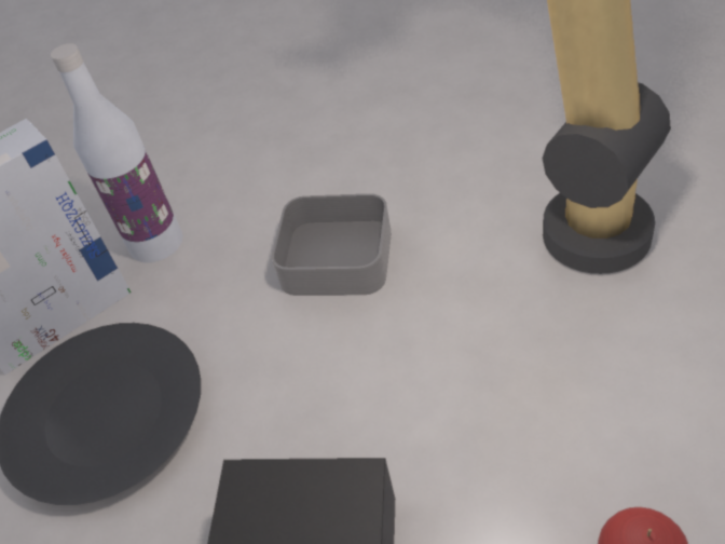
The plate at (98, 413) is at a depth of 88.2 centimetres.
The image puts the bottle at (118, 164) at a depth of 92.1 centimetres.
In camera coordinates, the box at (5, 244) has a depth of 85.5 centimetres.
The z-distance from the camera to the tray at (332, 244) is 101.1 centimetres.
For pixel (576, 110) versus pixel (110, 234), the deeper object is pixel (110, 234).
Of pixel (226, 25) and pixel (267, 536), nearest the camera position is pixel (267, 536).
The camera sees pixel (2, 191) at a depth of 82.1 centimetres.
